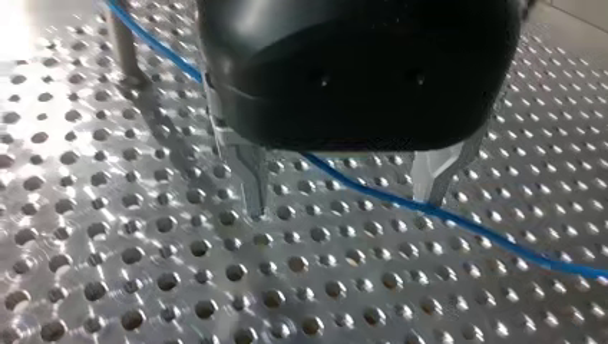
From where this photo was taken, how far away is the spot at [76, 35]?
267 mm

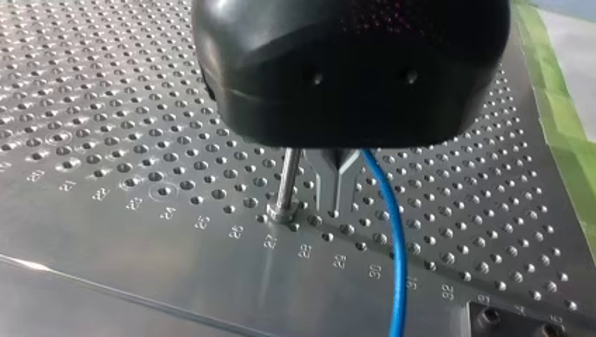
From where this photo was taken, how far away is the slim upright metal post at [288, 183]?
236 mm

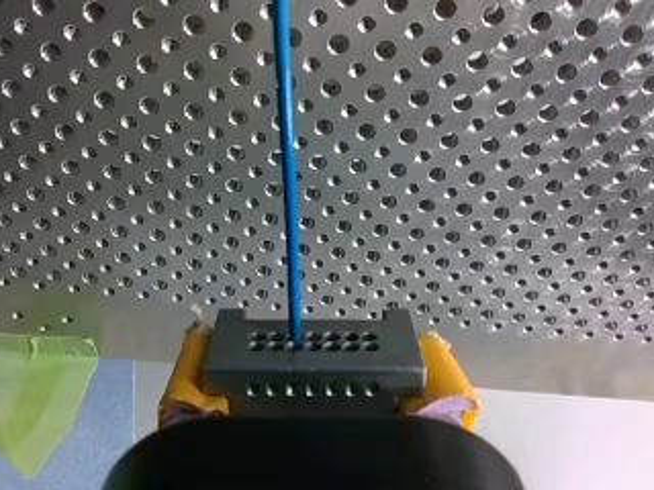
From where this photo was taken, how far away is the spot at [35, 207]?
321 mm

